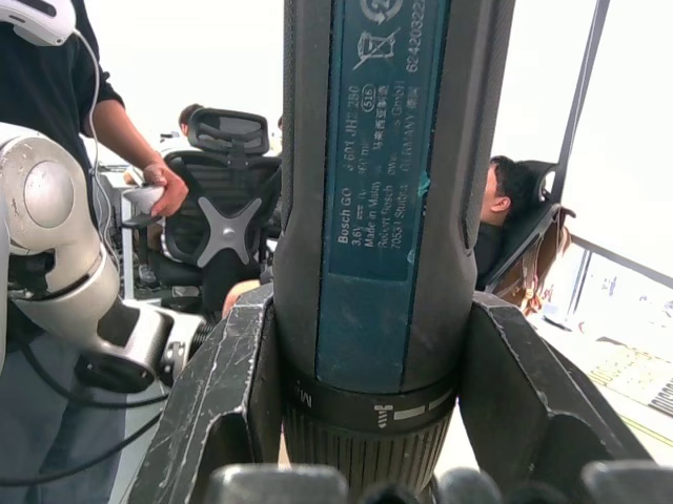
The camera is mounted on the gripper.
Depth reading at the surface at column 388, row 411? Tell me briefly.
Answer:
About 7.5 centimeters from the camera.
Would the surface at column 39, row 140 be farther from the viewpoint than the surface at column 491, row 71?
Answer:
Yes
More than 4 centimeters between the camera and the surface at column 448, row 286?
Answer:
Yes
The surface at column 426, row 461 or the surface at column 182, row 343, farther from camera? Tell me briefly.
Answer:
Looks like the surface at column 182, row 343.
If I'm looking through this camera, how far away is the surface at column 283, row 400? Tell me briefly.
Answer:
8.5 centimeters.
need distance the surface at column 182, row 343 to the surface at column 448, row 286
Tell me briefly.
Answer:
35.8 centimeters or so.
